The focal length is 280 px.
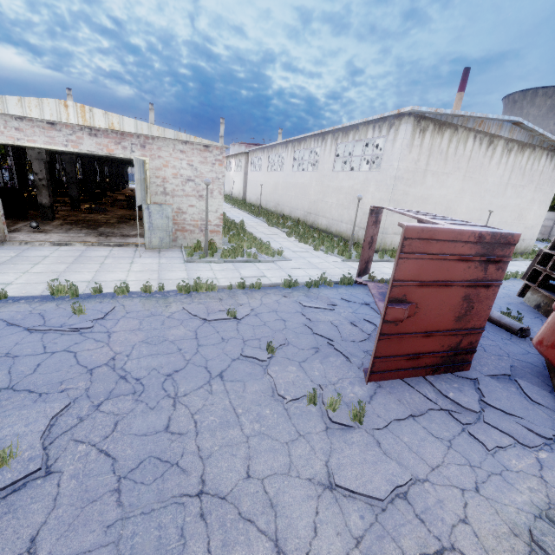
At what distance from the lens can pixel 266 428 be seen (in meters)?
4.26

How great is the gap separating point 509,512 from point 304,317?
5.31 m

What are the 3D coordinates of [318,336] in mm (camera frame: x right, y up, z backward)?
(1053, -1496, -7094)

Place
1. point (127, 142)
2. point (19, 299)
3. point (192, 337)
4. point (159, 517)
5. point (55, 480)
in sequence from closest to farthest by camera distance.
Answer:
point (159, 517) → point (55, 480) → point (192, 337) → point (19, 299) → point (127, 142)

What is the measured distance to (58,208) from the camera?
2112cm

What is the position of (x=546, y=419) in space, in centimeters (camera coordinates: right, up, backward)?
(492, -259, -507)

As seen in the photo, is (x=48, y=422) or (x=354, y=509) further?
(x=48, y=422)

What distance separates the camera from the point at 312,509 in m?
3.26

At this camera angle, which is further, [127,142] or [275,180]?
[275,180]

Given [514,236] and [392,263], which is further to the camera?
[392,263]

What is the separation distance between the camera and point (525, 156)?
19594 mm

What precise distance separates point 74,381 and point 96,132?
1121 centimetres

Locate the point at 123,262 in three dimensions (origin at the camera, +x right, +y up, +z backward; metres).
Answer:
(-6.12, 0.60, -11.03)

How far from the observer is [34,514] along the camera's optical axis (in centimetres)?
294

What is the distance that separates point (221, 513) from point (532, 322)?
11.3 m

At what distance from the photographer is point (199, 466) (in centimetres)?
361

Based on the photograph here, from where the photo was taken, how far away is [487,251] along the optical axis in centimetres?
515

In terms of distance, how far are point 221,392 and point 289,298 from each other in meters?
4.74

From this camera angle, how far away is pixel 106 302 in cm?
766

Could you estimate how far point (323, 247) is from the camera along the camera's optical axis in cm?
1783

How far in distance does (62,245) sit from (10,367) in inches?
365

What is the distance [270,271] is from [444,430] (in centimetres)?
832

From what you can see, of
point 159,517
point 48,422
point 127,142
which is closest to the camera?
point 159,517
